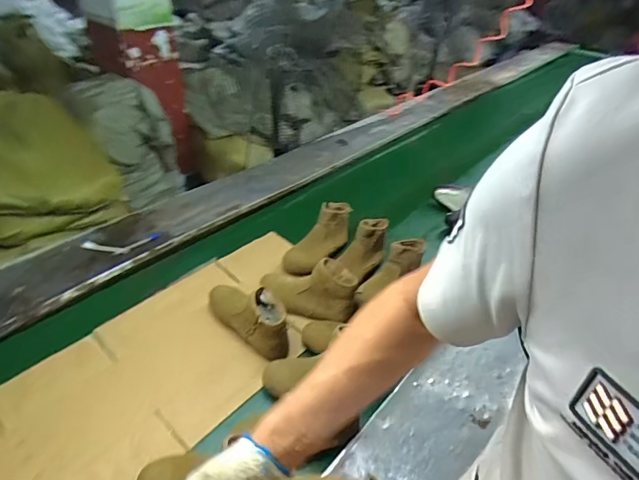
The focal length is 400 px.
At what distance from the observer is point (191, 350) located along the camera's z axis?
3.285 feet

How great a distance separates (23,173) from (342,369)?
1.85m

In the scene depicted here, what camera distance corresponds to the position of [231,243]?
1.37m

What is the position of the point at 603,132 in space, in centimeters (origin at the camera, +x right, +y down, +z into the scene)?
(12.8, -4.8, 18.1)

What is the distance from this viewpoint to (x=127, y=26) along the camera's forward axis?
230.0 cm

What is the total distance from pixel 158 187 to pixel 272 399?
5.553 ft

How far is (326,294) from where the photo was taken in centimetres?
102.6

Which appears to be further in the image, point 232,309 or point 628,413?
point 232,309

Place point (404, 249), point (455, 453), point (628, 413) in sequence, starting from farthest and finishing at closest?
point (404, 249)
point (455, 453)
point (628, 413)

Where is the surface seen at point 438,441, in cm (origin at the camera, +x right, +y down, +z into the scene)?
(23.5, 39.7, 79.2)

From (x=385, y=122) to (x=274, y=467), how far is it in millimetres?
1775

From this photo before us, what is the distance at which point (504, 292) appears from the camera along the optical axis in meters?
0.24

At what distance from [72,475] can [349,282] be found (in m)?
0.69

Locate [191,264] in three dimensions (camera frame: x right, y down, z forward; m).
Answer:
(-0.408, 0.079, 1.272)

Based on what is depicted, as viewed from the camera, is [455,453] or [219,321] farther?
[219,321]

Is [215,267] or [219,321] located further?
[215,267]

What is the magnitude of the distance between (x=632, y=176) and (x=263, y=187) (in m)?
1.43

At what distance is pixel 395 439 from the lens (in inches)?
30.82

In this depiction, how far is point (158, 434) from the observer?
0.87 meters

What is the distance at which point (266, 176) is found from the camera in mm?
1569

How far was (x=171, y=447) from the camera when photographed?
844mm

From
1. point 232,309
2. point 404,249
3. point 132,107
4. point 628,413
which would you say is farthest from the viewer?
point 132,107

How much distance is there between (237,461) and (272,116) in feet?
7.71
